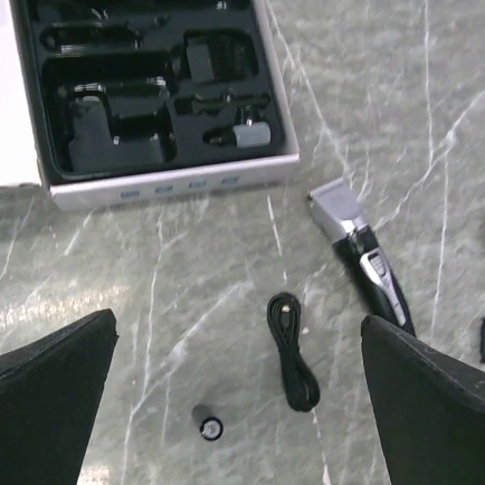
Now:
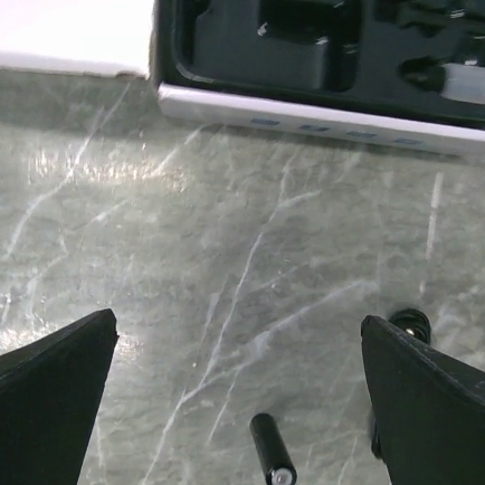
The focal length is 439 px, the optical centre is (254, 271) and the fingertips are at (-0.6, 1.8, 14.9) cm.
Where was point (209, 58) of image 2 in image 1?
[82, 165]
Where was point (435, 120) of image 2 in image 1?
[236, 159]
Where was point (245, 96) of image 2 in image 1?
[108, 179]
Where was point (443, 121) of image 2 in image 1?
[241, 159]
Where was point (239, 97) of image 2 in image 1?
[105, 180]
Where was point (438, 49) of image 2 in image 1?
[224, 121]
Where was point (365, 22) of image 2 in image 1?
[172, 118]
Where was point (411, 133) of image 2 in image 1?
[225, 171]
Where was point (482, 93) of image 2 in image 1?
[262, 137]
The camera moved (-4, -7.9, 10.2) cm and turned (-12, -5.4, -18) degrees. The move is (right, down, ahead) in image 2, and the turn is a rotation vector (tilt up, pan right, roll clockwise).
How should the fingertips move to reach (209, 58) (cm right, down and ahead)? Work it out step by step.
In image 1: (82, 165)
Lens distortion: small
With the camera's turn undone = (82, 165) rotated by (12, 5.4, 18) degrees = (173, 21)
Disparity in y = 21 − 58 = -37 px
Pixels from centre = 21 − 271 = -250 px
Depth = (focal length × move down − pixels from centre × move ahead) ÷ disparity = (439 × (-7.9) − (-250) × 10.2) ÷ (-37) = (-3468.1 − (-2550)) ÷ (-37) = -918.1 ÷ (-37) = 24.8 cm
Right of the camera = (x − centre x) × depth ÷ focal length = (209 − 254) × 24.8 ÷ 439 = -2.5 cm
Down from the camera = (y − centre y) × depth ÷ focal length = (58 − 271) × 24.8 ÷ 439 = -12.0 cm
From the fingertips = (right, down, depth) − fingertips = (-2.5, -12.0, 24.8) − (-0.6, 1.8, 14.9) = (-1.9, -13.8, 9.9) cm
Between the fingers? no
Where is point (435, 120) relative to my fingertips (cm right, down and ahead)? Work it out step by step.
In image 1: (236, 159)
Lens distortion: small
With the camera's turn undone = (236, 159) rotated by (12, 5.4, 18) degrees = (331, 61)
Disparity in x = 331 − 435 = -104 px
Pixels from centre = 331 − 254 = 77 px
Depth = (focal length × move right − pixels from centre × move ahead) ÷ disparity = (439 × (-4) − 77 × 10.2) ÷ (-104) = (-1756 − 785.4) ÷ (-104) = -2541.4 ÷ (-104) = 24.4 cm
Right of the camera ≈ 10.2 cm
Down from the camera ≈ -8.5 cm
From the fingertips = (right, down, depth) − fingertips = (10.2, -8.5, 24.4) − (-0.6, 1.8, 14.9) = (10.8, -10.3, 9.5) cm
Between the fingers? no
